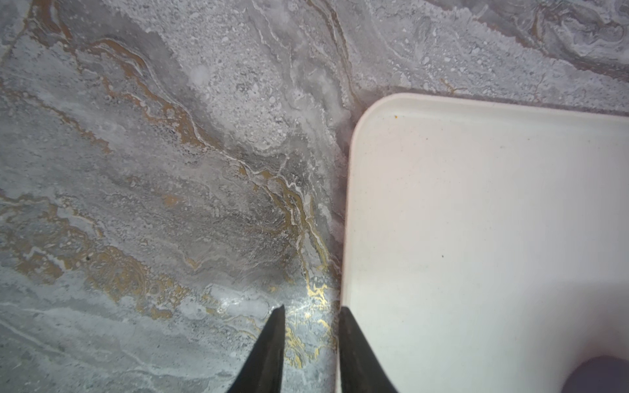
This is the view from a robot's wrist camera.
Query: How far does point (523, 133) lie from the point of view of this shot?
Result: 6.2 inches
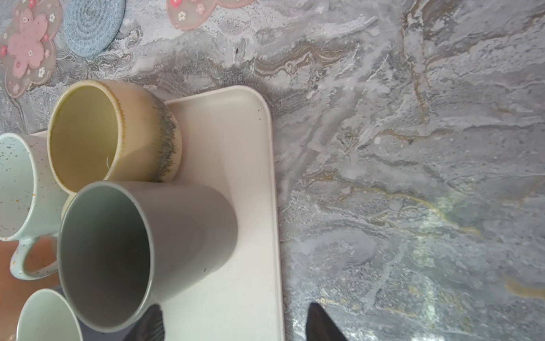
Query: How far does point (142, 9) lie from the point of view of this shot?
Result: 11.5 inches
